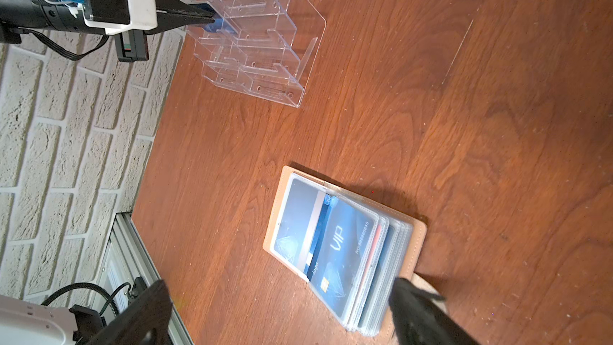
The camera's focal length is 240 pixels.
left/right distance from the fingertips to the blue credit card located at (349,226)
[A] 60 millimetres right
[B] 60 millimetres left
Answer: A
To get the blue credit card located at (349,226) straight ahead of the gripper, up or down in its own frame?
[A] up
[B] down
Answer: B
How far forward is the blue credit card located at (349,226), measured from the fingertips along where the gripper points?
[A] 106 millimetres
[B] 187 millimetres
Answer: A
